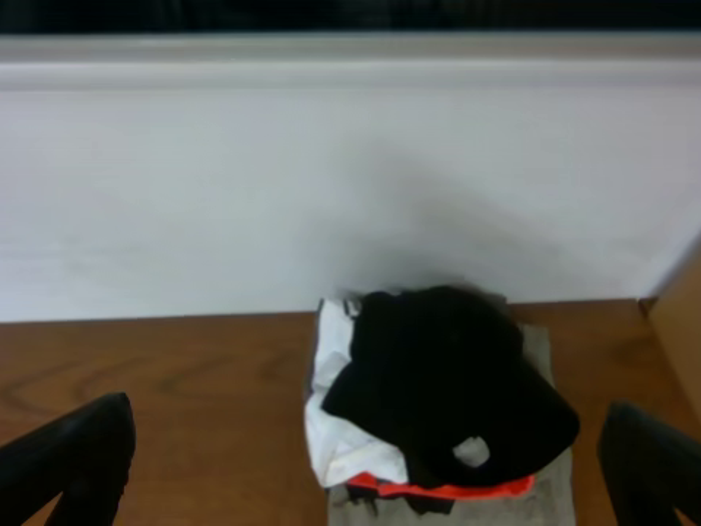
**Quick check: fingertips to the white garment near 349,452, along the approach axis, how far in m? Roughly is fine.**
0.27

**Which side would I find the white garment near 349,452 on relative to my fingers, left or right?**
left

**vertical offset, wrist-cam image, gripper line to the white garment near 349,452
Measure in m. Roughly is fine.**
down by 0.29

